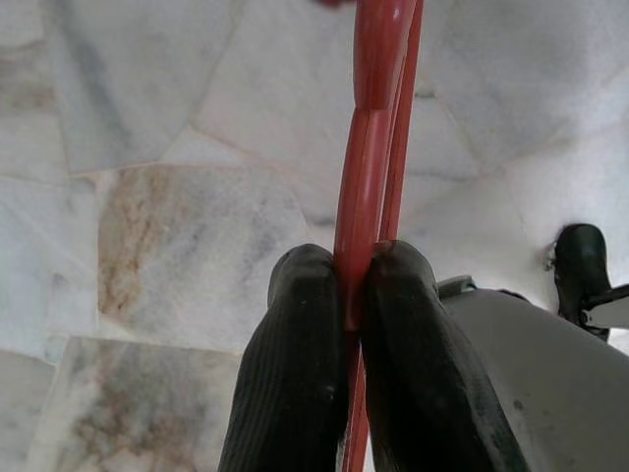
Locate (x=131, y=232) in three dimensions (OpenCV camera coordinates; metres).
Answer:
(-0.331, -0.004, 0.699)

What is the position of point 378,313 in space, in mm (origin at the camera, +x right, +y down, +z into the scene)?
(10, 14, 69)

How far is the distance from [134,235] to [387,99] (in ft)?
2.324

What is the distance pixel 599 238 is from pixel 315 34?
53.8 centimetres

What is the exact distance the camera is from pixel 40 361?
740 millimetres

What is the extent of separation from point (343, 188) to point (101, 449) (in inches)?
34.43

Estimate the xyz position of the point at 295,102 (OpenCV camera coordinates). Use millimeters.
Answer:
(-40, -215, 650)

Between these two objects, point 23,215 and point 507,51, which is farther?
point 23,215

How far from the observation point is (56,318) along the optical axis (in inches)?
28.72

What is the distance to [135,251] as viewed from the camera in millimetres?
702

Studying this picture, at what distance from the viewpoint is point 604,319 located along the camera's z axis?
1.893 feet

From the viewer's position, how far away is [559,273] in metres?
0.616

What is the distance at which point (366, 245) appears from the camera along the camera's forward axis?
0.271 ft

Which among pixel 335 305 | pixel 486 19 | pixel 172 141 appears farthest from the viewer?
pixel 172 141

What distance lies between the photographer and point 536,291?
24.59 inches

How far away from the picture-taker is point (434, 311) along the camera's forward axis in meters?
0.068

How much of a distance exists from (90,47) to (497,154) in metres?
0.701

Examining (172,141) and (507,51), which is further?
(172,141)

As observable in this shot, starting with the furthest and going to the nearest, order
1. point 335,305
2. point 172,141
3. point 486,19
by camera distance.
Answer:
1. point 172,141
2. point 486,19
3. point 335,305

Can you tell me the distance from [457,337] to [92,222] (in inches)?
30.34

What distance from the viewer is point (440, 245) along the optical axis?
63.4cm

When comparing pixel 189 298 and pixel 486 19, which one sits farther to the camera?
pixel 189 298

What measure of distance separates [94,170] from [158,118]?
0.490 feet
